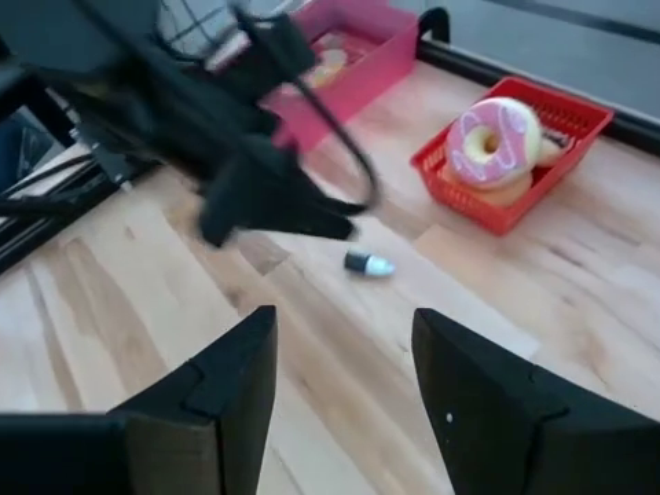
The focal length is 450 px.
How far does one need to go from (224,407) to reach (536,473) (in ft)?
0.14

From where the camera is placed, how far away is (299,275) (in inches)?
18.33

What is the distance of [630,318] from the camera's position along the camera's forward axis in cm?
36.7

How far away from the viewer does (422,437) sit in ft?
1.15

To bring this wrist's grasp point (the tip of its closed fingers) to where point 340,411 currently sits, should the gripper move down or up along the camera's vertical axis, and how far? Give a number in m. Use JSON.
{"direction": "down", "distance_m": 0.119}

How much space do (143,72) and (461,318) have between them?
0.31 metres

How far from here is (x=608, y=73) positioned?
67.97 inches

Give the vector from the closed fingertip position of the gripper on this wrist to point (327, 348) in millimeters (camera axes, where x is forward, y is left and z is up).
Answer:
(302, 7, -74)

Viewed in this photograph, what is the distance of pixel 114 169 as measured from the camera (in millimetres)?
609

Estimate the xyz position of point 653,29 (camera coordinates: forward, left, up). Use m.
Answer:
(1.803, -1.256, 0.847)

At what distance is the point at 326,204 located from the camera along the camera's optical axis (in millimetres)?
295

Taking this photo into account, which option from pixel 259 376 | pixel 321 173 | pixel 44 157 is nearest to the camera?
pixel 259 376

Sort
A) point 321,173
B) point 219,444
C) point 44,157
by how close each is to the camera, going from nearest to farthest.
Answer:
point 219,444 < point 321,173 < point 44,157

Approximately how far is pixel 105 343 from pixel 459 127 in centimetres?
42.9

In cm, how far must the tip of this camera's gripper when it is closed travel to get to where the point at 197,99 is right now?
18.5

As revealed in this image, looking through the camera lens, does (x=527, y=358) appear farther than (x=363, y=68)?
No

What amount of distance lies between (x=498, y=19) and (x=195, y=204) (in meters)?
2.05

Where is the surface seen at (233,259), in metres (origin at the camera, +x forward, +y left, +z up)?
(0.499, 0.110, -0.013)

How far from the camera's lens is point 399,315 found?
1.359 ft

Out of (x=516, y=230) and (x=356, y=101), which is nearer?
(x=516, y=230)

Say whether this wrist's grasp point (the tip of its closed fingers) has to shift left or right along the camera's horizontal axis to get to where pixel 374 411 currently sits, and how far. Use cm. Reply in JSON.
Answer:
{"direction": "right", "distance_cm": 3.2}

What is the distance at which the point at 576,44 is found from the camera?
73.56 inches

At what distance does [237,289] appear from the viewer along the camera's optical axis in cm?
47.3

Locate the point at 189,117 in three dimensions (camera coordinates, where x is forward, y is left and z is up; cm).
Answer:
(24.7, 8.0, 7.3)

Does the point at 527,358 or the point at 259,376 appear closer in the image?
the point at 259,376

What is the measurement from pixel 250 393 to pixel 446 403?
0.04 meters

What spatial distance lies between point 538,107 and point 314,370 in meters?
0.34
